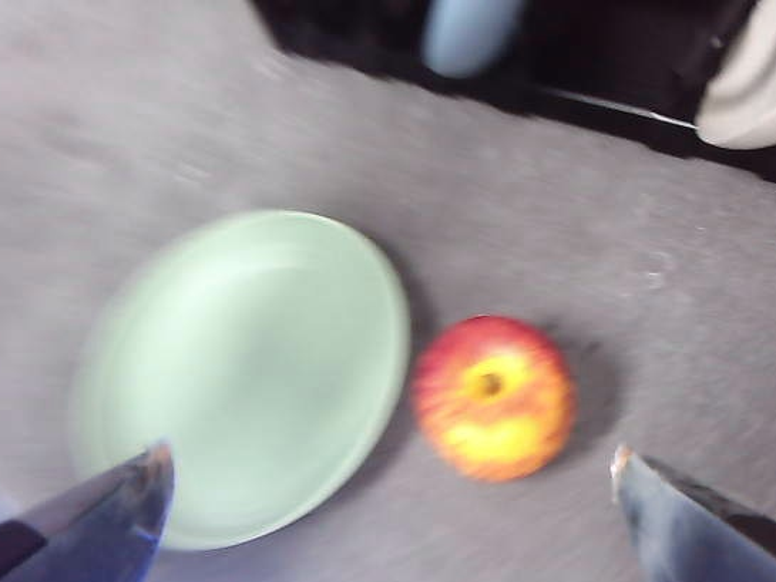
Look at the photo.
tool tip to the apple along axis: 13.2 centimetres.
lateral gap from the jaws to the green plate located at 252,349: 8.8 centimetres left.
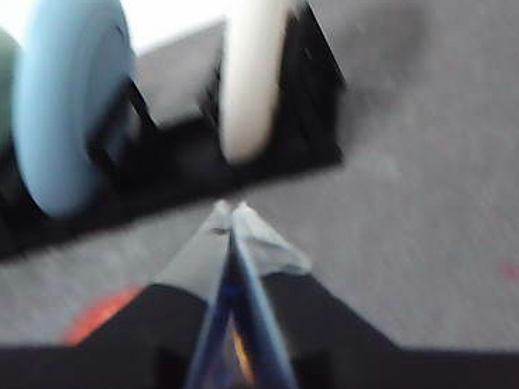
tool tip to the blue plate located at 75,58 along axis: 31.0 centimetres.
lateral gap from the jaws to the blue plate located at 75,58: 10.9 centimetres left.
